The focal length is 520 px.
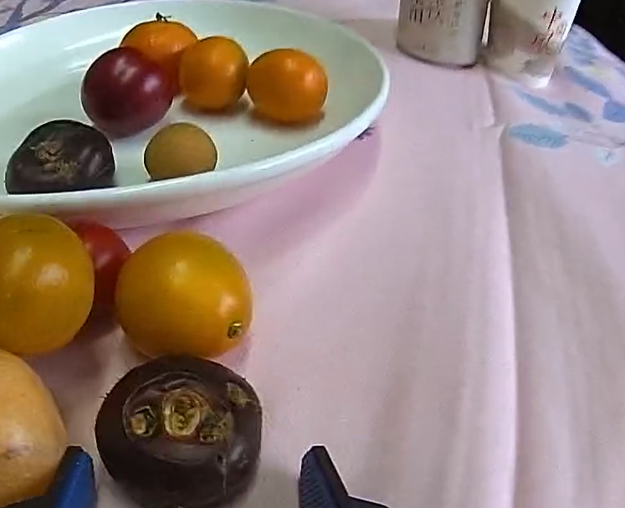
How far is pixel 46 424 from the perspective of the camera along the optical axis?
0.098 meters

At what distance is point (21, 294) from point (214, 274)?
0.165 ft

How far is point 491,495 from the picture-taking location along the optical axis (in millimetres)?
123

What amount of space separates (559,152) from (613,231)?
6.9cm

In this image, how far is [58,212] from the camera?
0.470ft

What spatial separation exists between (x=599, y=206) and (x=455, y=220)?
8.7cm

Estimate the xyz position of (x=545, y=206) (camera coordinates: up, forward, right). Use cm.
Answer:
(2.5, 22.5, 11.1)

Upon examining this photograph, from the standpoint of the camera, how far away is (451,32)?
13.42 inches

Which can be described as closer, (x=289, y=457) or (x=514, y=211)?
(x=289, y=457)

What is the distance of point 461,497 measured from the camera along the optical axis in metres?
0.122

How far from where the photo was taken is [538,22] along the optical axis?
314 millimetres

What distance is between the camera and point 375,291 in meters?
0.177

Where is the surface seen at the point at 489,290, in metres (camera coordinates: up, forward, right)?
(-0.012, 0.182, 0.065)

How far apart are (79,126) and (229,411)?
13.5 cm

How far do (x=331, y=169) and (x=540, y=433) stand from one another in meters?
0.143

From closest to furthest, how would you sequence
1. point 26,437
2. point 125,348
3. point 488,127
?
point 26,437 < point 125,348 < point 488,127

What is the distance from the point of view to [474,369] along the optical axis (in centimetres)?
15.5

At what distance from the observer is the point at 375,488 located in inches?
4.85

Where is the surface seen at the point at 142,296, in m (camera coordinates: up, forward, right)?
(-0.011, 0.129, -0.044)

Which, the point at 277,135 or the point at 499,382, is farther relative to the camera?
the point at 277,135

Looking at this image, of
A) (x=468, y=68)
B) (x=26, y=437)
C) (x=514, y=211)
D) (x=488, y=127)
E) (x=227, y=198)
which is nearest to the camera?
(x=26, y=437)

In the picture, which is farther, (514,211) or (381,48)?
(381,48)
